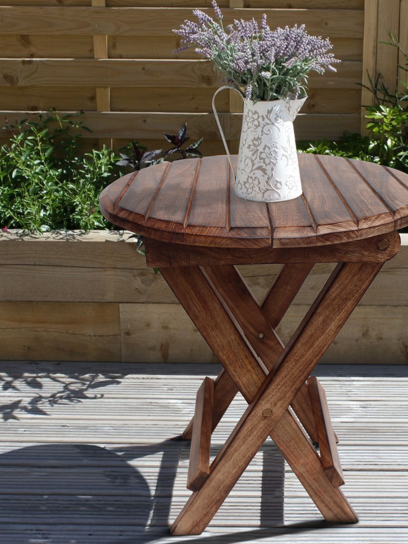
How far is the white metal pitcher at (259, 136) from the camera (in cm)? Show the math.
Opposite edges: (259, 101), (259, 201)
Physical size ~ 15.7 cm
Size in the image = 201 - 101 = 100 px
Focal length ~ 1420 px
Distance = focal length * physical size / size in the image = 1420 * 15.7 / 100 = 222.9 cm
